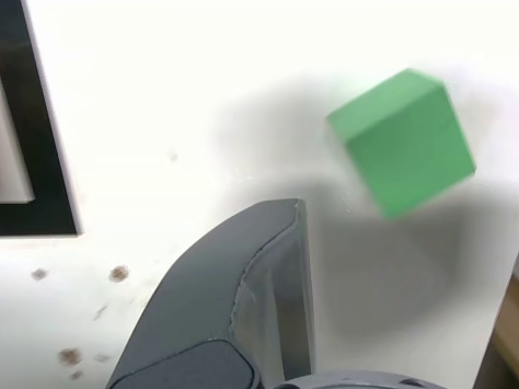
- In a horizontally flipped print of this photo, which half, right or left, should you tell a friend to check for the green cube seen at (x=402, y=141)?
= left
- If this photo were printed on thin paper, held up to a light and viewed from the back, on which side would the green cube seen at (x=402, y=141) be: right or left?
= left
